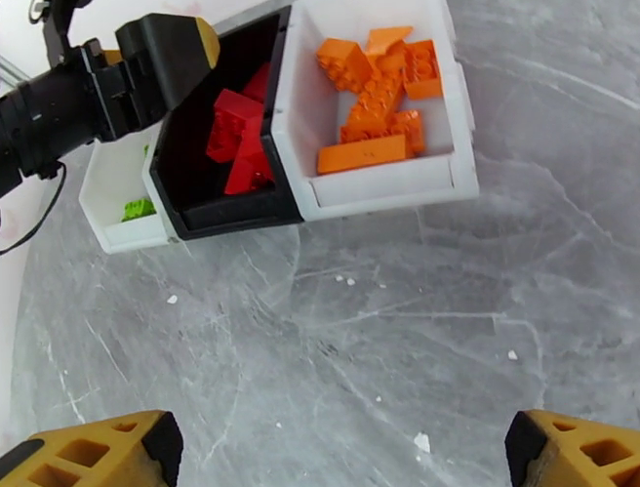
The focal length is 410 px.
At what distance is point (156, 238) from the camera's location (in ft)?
1.135

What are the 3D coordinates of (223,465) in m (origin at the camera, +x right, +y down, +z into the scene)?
(-0.078, 0.174, 0.281)

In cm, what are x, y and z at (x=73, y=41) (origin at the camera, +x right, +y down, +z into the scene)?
(-43.9, -34.8, 54.4)

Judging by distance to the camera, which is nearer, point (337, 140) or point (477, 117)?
point (477, 117)

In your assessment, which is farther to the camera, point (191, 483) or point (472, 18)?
point (472, 18)

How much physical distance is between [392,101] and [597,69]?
17.2 centimetres

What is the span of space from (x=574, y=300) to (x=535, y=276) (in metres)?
0.030

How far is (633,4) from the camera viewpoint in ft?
0.771

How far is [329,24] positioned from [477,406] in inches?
12.23

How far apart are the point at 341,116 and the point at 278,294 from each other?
154 mm

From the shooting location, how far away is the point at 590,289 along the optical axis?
206mm

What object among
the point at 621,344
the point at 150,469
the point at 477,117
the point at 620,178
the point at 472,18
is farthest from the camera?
the point at 472,18

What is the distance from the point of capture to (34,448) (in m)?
0.059

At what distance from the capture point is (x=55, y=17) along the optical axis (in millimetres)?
181

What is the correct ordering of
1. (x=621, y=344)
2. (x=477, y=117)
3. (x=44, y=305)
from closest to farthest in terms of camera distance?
(x=621, y=344) → (x=477, y=117) → (x=44, y=305)

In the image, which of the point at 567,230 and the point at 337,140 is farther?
the point at 337,140

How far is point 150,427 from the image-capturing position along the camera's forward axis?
79mm

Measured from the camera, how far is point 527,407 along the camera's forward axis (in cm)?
20.3

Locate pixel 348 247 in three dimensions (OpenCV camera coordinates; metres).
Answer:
(0.020, 0.003, 0.293)

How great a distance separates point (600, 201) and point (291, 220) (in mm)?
213

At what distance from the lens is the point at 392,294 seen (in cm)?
26.7

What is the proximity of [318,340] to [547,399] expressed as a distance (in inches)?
6.25

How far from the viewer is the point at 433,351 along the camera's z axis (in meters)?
0.242
